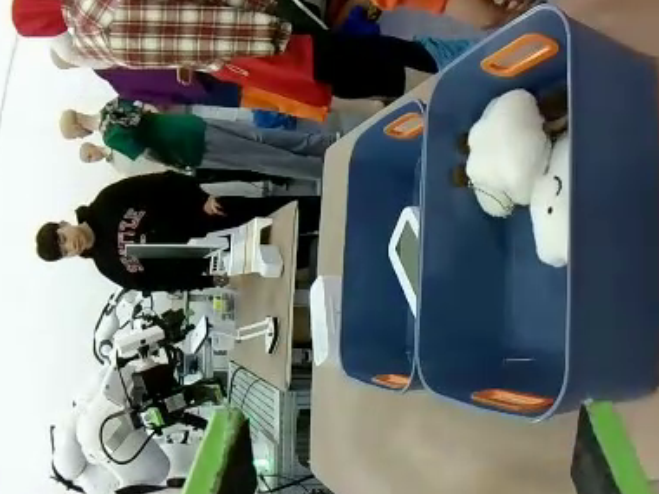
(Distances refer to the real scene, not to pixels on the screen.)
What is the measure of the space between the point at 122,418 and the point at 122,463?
0.074 m

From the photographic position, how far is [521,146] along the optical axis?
0.466 metres

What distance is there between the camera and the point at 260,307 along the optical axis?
2384 mm

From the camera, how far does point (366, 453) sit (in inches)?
33.57

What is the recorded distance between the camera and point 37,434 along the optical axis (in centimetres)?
445.9

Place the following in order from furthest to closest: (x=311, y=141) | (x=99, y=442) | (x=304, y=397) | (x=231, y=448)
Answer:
(x=311, y=141), (x=304, y=397), (x=99, y=442), (x=231, y=448)

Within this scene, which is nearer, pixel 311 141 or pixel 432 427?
pixel 432 427

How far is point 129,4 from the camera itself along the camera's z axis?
160.6 centimetres

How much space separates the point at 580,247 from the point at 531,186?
133 millimetres

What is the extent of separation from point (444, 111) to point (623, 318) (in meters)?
0.260

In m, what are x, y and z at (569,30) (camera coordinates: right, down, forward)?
(0.151, -0.140, 0.365)

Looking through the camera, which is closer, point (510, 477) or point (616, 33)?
point (616, 33)

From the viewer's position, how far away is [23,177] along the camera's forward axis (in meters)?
4.803

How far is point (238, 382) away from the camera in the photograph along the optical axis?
2674 mm

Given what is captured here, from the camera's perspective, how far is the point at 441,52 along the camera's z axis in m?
2.066

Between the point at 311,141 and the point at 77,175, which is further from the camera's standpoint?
the point at 77,175

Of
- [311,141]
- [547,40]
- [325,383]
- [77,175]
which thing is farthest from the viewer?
[77,175]

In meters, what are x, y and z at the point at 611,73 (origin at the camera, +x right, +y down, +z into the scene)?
(0.183, -0.116, 0.373)

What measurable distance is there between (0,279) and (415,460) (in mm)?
4769

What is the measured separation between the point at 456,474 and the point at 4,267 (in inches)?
192.34

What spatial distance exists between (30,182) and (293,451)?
153.23 inches

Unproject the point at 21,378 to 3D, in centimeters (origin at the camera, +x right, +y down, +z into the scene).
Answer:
(-246.6, 102.5, 452.2)

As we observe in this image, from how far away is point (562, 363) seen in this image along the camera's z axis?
471 mm
